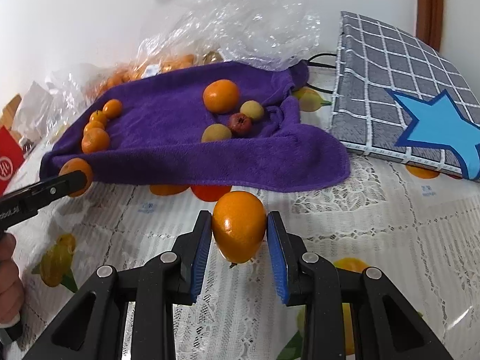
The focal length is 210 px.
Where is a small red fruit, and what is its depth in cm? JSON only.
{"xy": [239, 123], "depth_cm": 20.1}
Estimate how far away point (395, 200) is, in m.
0.13
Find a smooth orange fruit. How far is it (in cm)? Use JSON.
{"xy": [239, 234], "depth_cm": 10.5}
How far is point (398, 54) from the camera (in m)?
0.23
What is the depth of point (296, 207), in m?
0.15
